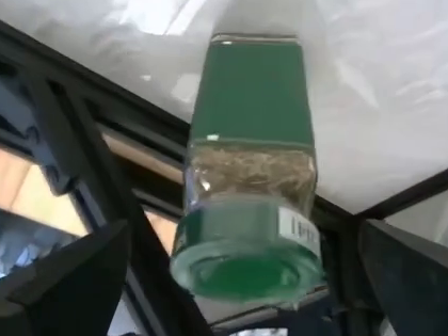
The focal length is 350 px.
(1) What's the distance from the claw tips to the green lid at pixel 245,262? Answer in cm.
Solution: Estimated at 1.0 centimeters.
